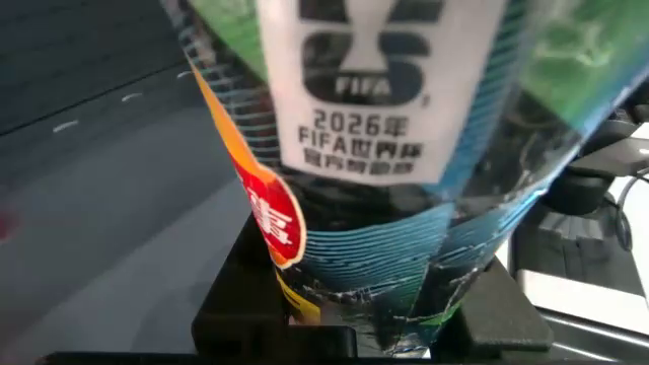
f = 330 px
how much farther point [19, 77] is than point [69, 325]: 6.0 cm.
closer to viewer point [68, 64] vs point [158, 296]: Point [158, 296].
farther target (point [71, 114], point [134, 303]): Point [71, 114].
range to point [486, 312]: 7.3 cm.
